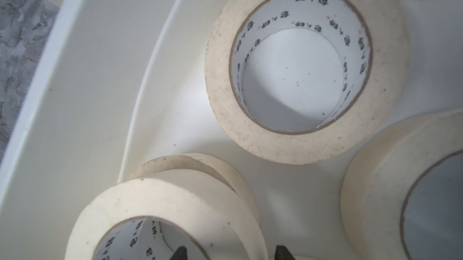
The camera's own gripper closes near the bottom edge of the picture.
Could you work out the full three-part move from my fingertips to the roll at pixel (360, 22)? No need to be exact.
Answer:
right by 72 millimeters; up by 104 millimeters; forward by 63 millimeters
